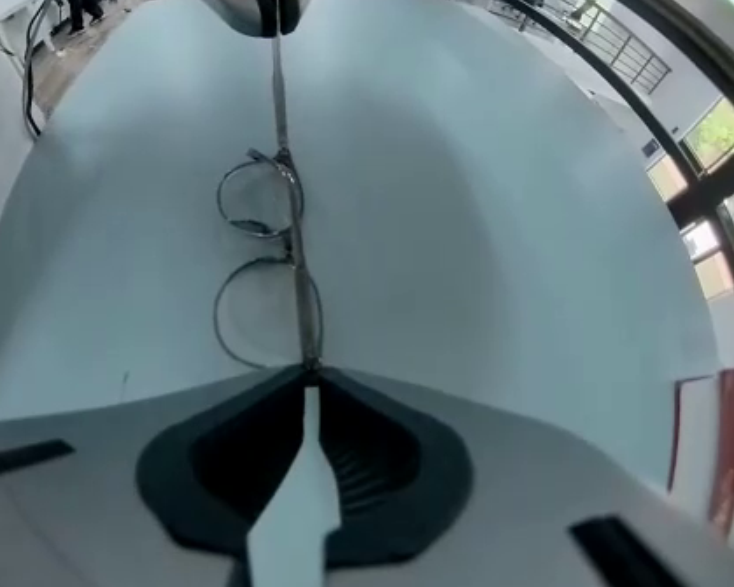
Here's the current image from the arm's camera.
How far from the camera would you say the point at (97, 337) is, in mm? 105 millimeters or so.
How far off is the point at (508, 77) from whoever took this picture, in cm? Estimated at 28.3 centimeters.
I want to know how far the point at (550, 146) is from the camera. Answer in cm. I'd say 24.4 centimeters.
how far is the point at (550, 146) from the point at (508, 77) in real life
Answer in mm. I'd say 140 millimeters.
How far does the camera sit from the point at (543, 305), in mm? Estimated at 177 millimeters.
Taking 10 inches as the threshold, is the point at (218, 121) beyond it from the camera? No.
